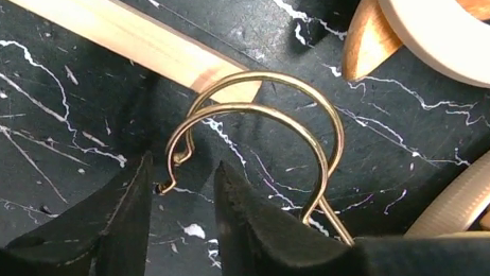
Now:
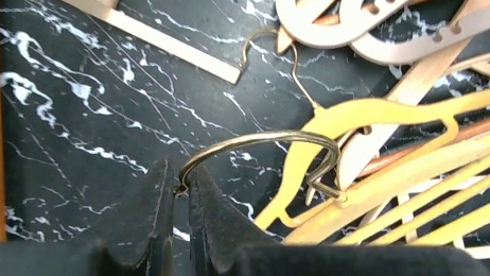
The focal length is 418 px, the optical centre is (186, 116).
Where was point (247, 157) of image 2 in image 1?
hidden
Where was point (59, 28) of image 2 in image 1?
out of view
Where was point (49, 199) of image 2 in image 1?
out of view
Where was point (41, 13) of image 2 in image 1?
out of view
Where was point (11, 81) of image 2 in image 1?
out of view
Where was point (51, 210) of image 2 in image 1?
out of view
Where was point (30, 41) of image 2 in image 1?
out of view
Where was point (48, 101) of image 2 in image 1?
out of view
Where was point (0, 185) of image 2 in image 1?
out of view
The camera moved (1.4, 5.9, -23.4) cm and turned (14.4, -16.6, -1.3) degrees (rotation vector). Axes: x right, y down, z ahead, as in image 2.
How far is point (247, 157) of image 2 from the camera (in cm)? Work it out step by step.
Match in image 1: hidden, so can't triangulate
Depth ≈ 37.4 cm
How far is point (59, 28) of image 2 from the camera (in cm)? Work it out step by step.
Match in image 1: out of view, so can't triangulate
Depth ≈ 39.4 cm
